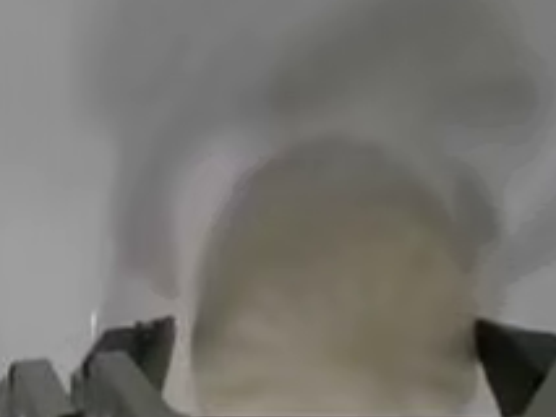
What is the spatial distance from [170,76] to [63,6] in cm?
4.0

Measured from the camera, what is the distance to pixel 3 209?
0.270 metres

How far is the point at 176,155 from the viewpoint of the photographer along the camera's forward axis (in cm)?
24.4

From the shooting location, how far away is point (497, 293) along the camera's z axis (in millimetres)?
255

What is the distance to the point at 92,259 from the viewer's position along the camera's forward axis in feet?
0.882

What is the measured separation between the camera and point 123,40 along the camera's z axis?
10.42 inches

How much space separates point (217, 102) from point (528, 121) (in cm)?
8.9

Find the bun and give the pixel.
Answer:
[327, 267]

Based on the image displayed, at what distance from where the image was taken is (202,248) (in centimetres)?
25.0

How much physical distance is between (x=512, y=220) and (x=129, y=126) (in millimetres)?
118

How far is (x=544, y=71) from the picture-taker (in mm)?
244

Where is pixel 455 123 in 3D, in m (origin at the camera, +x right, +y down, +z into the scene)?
(0.051, -0.025, 0.249)

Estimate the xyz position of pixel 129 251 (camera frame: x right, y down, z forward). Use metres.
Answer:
(-0.042, 0.012, 0.247)

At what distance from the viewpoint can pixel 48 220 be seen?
0.883 ft

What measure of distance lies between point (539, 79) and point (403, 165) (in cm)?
4.6
